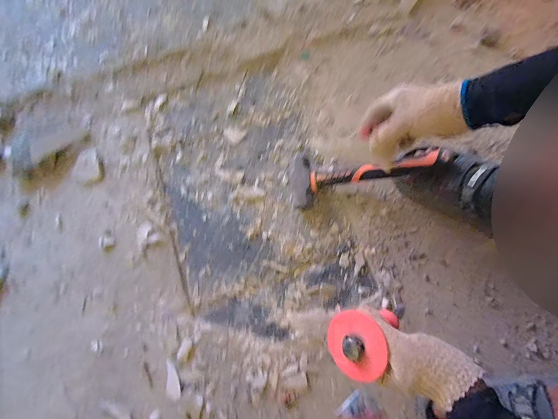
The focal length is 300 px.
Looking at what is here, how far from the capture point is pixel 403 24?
2.239 feet

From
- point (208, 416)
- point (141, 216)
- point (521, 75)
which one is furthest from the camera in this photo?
point (141, 216)

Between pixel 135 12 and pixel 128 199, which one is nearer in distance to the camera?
pixel 128 199

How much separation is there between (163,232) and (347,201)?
355 mm

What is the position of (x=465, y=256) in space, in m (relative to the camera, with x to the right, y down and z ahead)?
(0.334, 0.084, 0.531)

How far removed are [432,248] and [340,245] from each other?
16.5 centimetres

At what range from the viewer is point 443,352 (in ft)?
1.029

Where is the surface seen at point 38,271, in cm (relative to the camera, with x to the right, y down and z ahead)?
(-44.3, 11.4, 54.5)

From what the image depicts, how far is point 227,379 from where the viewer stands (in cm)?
48.6

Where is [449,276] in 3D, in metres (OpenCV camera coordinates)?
(0.300, 0.118, 0.521)

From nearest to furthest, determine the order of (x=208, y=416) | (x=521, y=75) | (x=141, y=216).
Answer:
(x=521, y=75) < (x=208, y=416) < (x=141, y=216)

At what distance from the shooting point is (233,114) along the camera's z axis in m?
0.643

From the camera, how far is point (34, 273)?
544 millimetres

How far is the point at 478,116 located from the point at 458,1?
55.3 cm

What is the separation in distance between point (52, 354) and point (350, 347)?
1.644ft

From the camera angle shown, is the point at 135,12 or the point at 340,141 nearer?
the point at 340,141

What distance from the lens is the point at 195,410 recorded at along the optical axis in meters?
0.472

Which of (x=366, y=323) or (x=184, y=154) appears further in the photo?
(x=184, y=154)

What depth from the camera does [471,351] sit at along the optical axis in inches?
19.07

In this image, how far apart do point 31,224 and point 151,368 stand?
36.3 centimetres

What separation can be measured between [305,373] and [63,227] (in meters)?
0.522

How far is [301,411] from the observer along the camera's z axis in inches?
18.41

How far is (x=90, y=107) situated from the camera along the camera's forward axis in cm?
65.3
